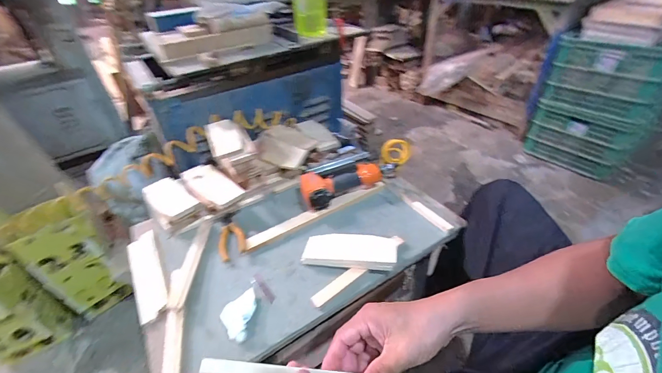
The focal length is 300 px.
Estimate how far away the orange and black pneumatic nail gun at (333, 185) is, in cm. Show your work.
Edge pixels: (300, 193), (382, 176)
Physical size across the view ≈ 22.3 cm
Apparent size = √((382 − 300)² + (193 − 176)²) = 84 px
Distance from the camera = focal length × physical size ÷ apparent size = 300 × 22.3 ÷ 84 = 79.6 cm
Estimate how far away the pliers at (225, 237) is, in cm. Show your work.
Edge pixels: (229, 213), (228, 261)
Physical size across the view ≈ 11.3 cm
Apparent size = √((229 − 228)² + (261 − 213)²) = 48 px
Distance from the camera = focal length × physical size ÷ apparent size = 300 × 11.3 ÷ 48 = 70.6 cm
